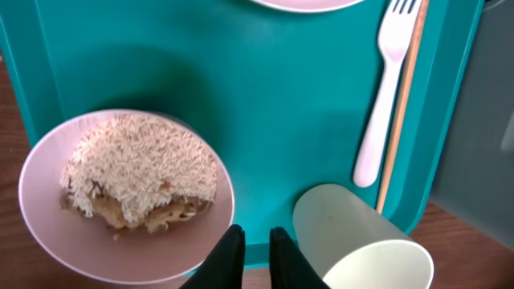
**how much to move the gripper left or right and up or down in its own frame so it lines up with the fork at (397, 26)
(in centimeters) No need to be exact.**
Right: 10cm, up: 7cm.

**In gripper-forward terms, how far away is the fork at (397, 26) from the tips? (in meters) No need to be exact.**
0.13m.

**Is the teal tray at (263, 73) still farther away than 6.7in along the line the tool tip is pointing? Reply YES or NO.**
NO.

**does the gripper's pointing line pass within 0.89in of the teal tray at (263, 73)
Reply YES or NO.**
NO.

